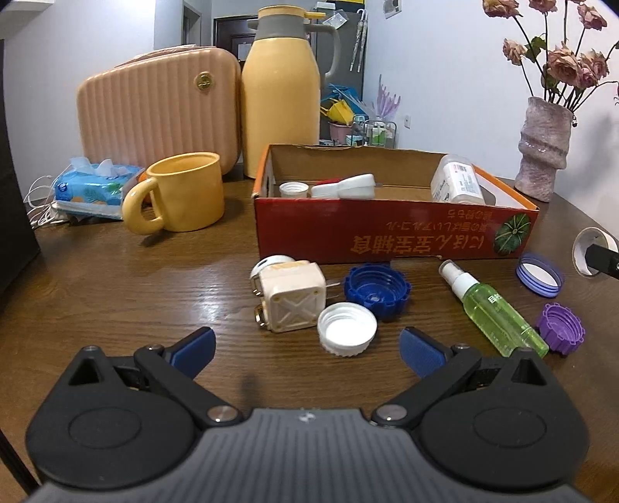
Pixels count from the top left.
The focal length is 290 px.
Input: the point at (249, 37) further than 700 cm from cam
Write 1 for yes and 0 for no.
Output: 0
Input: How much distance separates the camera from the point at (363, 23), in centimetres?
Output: Estimated at 216.4 cm.
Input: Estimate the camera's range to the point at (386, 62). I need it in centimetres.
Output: Roughly 190.5 cm from the viewpoint.
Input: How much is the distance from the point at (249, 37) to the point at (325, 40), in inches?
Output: They're about 80.0 in apart.
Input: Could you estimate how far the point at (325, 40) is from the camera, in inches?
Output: It's about 90.3 in away.
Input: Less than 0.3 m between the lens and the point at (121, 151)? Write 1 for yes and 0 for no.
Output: 0
